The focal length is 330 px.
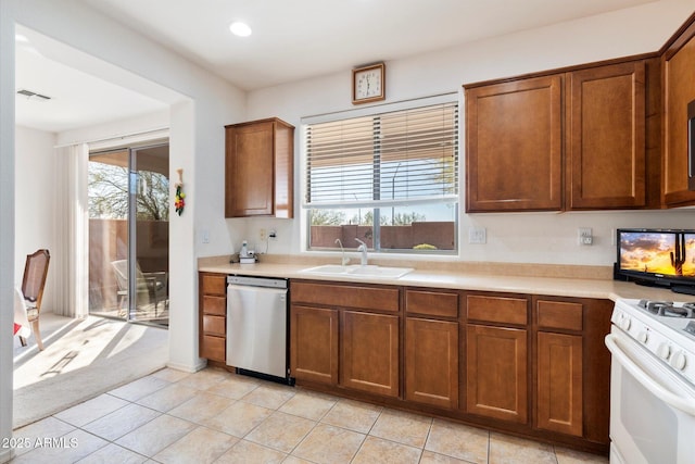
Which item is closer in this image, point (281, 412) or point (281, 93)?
point (281, 412)

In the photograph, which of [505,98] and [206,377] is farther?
[206,377]

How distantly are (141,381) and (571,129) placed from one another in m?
3.69

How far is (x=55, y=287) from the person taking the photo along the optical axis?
4.93 metres

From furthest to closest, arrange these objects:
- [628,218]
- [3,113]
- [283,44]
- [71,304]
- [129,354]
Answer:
[71,304], [129,354], [283,44], [628,218], [3,113]

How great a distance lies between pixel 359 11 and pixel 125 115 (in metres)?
3.47

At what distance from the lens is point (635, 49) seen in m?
2.24

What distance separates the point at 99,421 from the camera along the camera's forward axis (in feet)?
7.18

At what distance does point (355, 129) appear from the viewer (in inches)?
126

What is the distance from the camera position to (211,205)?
321 centimetres

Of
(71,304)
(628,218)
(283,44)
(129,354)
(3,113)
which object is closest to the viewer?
(3,113)

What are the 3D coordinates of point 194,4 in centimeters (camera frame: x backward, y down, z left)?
(-223, -151, 102)

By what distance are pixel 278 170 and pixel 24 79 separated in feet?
8.49

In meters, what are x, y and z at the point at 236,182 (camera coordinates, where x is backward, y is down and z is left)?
(-3.32, -0.50, 1.10)

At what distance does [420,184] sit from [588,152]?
1.21 metres

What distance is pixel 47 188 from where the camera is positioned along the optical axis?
191 inches

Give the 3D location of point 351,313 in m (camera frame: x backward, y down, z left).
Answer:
(-2.42, 0.59, -0.03)

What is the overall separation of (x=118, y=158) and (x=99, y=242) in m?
1.25

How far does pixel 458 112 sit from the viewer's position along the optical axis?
2742 millimetres

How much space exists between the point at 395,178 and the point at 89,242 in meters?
4.53

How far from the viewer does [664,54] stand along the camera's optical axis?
1.88m

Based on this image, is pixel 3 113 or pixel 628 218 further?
pixel 628 218

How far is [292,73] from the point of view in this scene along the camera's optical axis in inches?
126
